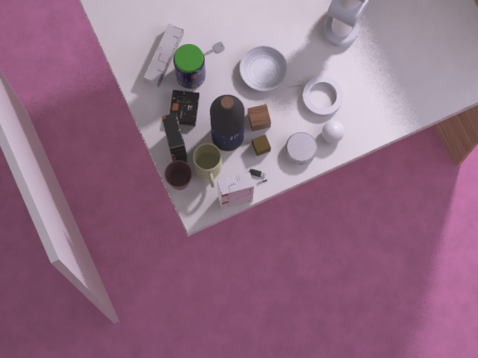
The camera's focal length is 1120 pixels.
please estimate depth for the cup seen at (178, 174)
[feet] Answer: 9.8ft
Give me the direct distance from the cup seen at (178, 174) to the surface at (220, 167). [feet] Answer: 0.4ft
What's the spatial distance between the box seen at (175, 137) and the surface at (372, 347) in feet? Answer: 4.4ft
